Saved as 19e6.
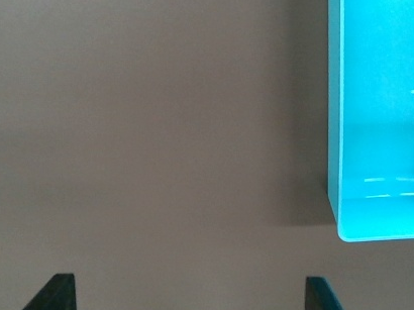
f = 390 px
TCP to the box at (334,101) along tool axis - 0.316 metres
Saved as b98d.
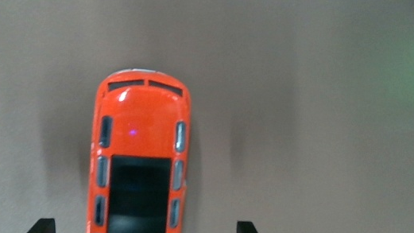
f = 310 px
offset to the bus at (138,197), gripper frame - left by 0.005 metres / up by 0.018 metres / back by 0.002 metres
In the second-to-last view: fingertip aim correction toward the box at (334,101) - right by 0.153 metres / up by 0.074 metres
